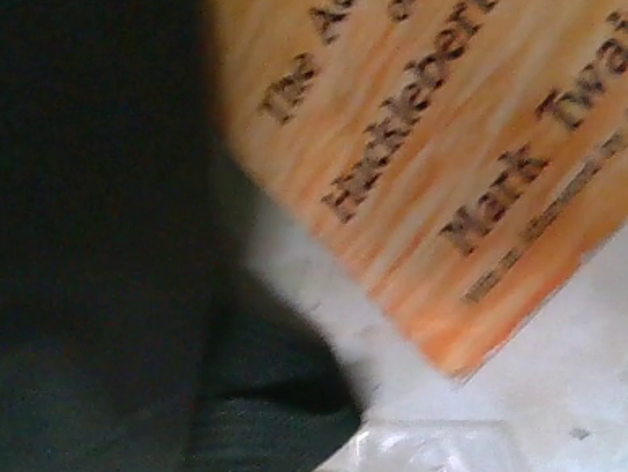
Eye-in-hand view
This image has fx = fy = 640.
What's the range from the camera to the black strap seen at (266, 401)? 167 millimeters or so.
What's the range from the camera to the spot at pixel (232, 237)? 183 millimeters or so.
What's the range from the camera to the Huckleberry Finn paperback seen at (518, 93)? 105 millimeters or so.
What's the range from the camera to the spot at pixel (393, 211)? 127 millimeters or so.
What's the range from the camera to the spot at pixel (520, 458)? 141 millimeters or so.
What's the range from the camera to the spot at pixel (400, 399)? 158 millimeters or so.
